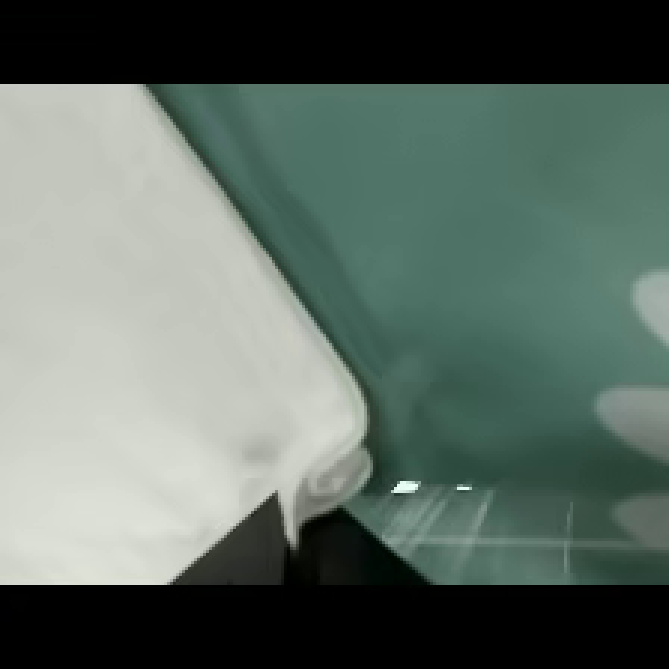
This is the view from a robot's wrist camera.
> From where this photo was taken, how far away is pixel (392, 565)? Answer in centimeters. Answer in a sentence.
From where the picture was taken, pixel (392, 565) is about 13.9 centimeters away.
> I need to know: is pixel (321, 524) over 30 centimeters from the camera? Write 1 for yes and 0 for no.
0
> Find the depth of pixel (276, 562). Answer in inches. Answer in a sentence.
The camera sees pixel (276, 562) at a depth of 5.7 inches.
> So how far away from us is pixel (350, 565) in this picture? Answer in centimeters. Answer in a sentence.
Seen from the camera, pixel (350, 565) lies at a depth of 13.9 centimeters.
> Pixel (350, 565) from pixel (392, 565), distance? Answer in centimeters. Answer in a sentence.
The distance separating pixel (350, 565) and pixel (392, 565) is roughly 0.8 centimeters.
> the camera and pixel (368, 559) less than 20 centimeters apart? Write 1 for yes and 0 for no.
1
